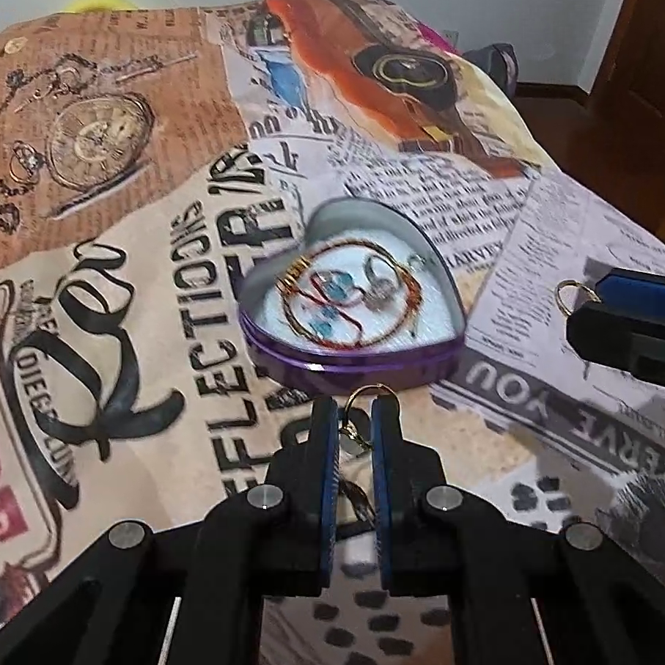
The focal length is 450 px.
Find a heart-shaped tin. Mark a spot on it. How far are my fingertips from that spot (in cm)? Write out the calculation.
Where the fingertips would meet: at (356, 413), depth: about 13.1 cm
Heart-shaped tin: at (415, 358), depth: about 18.9 cm
Ahead = object depth - fingertip depth = 18.9 - 13.1 = 5.8 cm
Right of the fingertips: about 2.5 cm
Down from the fingertips: about -0.9 cm
Straight-line distance = sqrt(ahead^2 + right^2 + down^2) = sqrt(5.8^2 + 2.5^2 + (-0.9)^2) = 6.4 cm
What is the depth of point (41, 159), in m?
0.380
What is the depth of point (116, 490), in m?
0.154
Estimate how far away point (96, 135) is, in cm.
41.6
